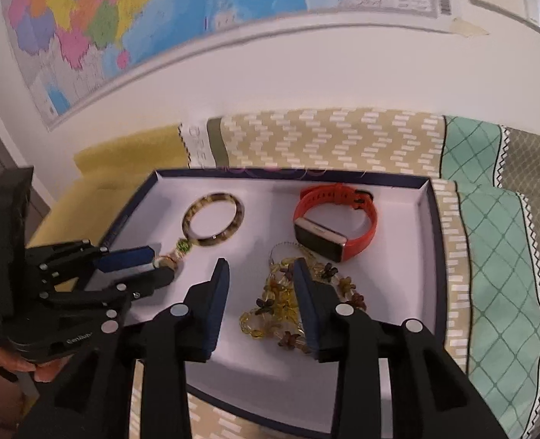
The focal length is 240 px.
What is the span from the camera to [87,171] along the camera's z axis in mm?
454

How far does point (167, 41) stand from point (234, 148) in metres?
0.18

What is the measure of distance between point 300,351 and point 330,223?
103 millimetres

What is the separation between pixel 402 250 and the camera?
15.9 centimetres

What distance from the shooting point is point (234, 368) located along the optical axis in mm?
134

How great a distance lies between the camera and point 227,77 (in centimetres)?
24.9

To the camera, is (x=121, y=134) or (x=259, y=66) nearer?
(x=259, y=66)

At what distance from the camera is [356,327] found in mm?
69

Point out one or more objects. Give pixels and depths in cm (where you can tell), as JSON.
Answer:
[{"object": "map", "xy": [165, 8]}, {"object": "orange watch", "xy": [335, 228]}, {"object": "white tray", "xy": [385, 305], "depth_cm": 13.9}]

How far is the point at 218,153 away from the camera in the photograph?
312 mm

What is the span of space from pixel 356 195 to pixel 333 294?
114 mm

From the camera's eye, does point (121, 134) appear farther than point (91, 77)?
Yes

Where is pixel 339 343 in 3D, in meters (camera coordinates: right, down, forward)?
(0.023, 0.041, 0.067)

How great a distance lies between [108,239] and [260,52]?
0.871ft

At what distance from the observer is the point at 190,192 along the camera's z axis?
25.5 cm

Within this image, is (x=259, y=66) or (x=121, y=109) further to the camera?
(x=121, y=109)

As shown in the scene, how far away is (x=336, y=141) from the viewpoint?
0.25 m

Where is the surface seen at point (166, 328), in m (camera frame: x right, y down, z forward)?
(-0.033, 0.036, 0.067)
